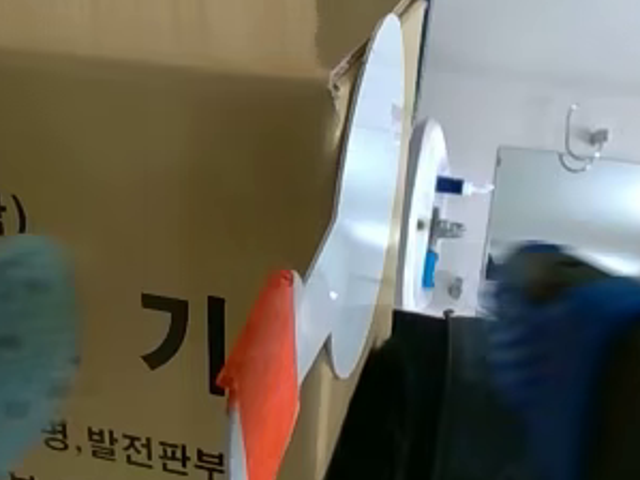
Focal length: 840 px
Operator: From where this photo was taken, how far away is the spot at (170,176) (cm)? Use a full sentence.
Robot: The camera sees the spot at (170,176) at a depth of 12.9 centimeters.
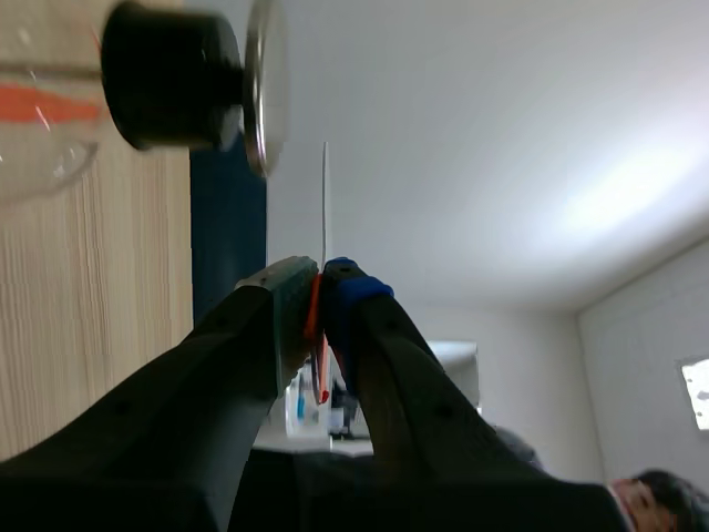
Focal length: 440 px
Operator: From where this photo was taken, how far away is the spot at (637,273) (cm)? Use a full sentence.
Robot: The camera sees the spot at (637,273) at a depth of 228.0 centimeters.
